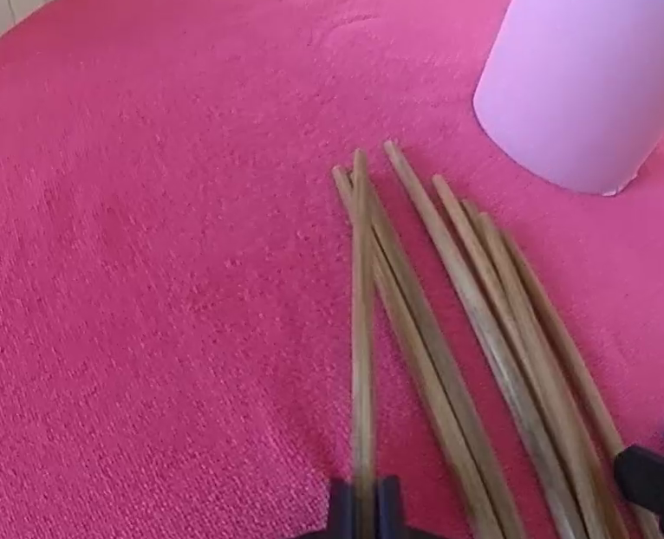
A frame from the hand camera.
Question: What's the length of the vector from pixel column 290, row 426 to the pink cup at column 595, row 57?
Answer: 0.162 m

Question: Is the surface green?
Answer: No, the surface is bright pink.

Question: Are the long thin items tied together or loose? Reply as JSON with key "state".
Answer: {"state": "loose"}

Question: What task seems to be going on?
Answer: Picking up wooden sticks

